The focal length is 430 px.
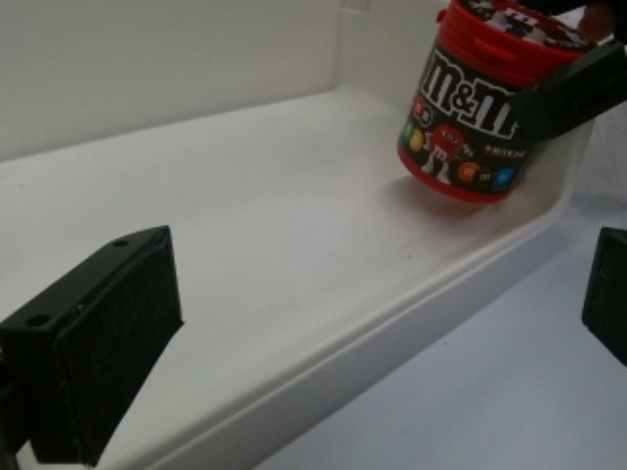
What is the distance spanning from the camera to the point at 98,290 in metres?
0.069

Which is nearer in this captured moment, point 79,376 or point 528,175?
point 79,376

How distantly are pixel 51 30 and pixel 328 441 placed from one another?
0.229 metres

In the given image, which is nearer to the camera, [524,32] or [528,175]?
[524,32]

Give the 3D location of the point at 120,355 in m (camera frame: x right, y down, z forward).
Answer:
(-0.033, 0.021, 0.074)

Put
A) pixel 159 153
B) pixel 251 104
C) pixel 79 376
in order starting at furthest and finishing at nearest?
pixel 251 104
pixel 159 153
pixel 79 376

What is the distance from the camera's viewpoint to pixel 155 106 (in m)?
0.261

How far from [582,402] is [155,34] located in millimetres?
273

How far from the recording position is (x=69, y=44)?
22.1 centimetres

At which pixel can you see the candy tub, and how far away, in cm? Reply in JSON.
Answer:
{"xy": [475, 108], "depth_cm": 17.2}

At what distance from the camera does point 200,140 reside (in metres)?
0.261

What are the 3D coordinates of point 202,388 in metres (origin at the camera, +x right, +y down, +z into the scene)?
(-0.038, 0.053, 0.149)

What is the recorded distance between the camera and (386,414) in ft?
0.483

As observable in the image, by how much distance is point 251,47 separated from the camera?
27.6cm

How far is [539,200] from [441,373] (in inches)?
4.03

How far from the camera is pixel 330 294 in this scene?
182 mm

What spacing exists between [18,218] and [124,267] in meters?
0.163

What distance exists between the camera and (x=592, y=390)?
158mm
